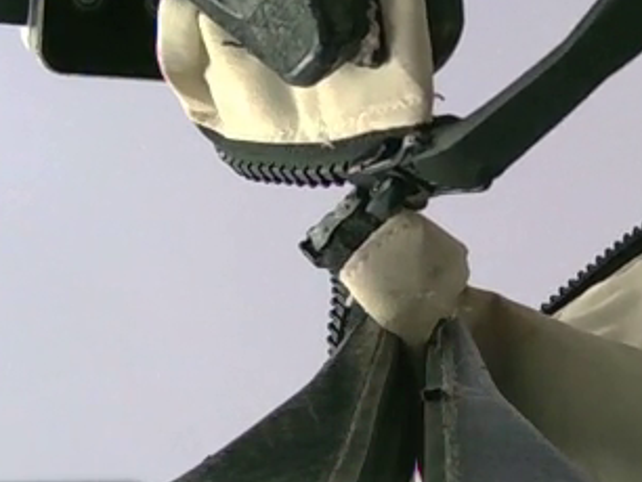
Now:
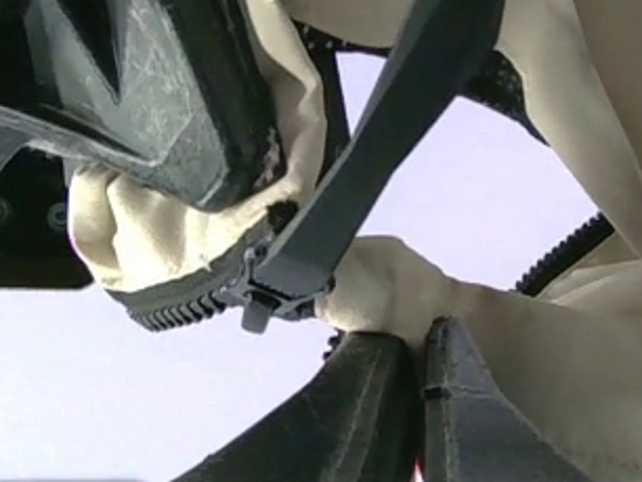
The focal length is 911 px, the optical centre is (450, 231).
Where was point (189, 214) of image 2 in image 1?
[285, 82]
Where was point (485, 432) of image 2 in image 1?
on the gripper
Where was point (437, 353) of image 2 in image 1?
on the gripper
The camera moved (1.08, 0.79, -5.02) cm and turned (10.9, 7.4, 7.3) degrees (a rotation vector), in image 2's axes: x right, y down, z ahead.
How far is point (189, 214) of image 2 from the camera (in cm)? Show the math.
Match in image 1: (285, 82)
Lens distortion: small
With the camera's turn undone = (285, 82) rotated by (-10.9, -7.4, -7.3) degrees = (155, 285)
Shift in y = 285 - 214 = 71 px
Pixels from centre = 285 - 231 = 54 px
Depth = (focal length × move down - pixels from centre × move ahead) / shift = (911 × 0.79 - 54 × (-5.02)) / 71 = (719.69 - (-271.08)) / 71 = 990.77 / 71 = 14.0 cm
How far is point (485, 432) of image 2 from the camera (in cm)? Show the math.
Match in image 1: it moves with the camera, so can't triangulate
Depth by eye ≈ 9.2 cm
